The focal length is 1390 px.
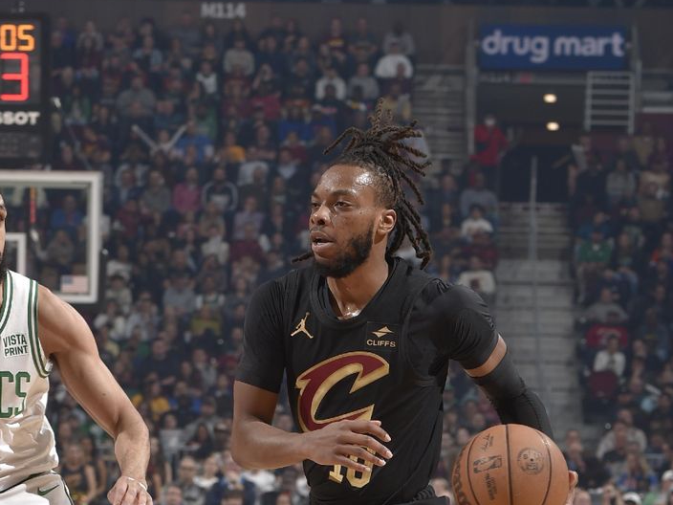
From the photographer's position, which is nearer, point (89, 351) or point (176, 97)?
point (89, 351)

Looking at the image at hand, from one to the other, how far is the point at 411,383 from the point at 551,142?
14.9 m

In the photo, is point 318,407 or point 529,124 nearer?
point 318,407

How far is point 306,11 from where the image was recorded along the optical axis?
1933cm

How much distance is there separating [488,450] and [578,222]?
13.0 metres

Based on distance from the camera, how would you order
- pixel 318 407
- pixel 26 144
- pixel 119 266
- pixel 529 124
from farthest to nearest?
pixel 529 124
pixel 119 266
pixel 26 144
pixel 318 407

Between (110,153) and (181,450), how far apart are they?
17.5 ft

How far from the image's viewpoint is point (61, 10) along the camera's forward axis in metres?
19.0

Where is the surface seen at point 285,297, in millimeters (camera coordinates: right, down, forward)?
(-173, 153, 4699)

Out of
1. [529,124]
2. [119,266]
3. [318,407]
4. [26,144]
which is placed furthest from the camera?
[529,124]

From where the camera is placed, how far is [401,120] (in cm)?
1812

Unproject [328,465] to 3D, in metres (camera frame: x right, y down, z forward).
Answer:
(-0.03, 0.66, 4.36)

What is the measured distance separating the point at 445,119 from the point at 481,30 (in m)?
1.40

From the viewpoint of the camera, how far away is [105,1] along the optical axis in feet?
62.8

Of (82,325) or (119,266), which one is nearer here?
(82,325)

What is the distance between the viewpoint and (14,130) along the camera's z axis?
9930 mm

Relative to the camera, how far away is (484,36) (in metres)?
19.4

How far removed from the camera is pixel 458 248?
651 inches

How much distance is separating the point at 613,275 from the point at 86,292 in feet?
25.6

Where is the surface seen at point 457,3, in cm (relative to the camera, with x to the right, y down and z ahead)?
(170, -351, 1962)

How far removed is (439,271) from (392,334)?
1152cm

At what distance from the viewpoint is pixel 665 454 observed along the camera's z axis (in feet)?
44.3

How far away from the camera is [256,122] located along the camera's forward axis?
17526mm
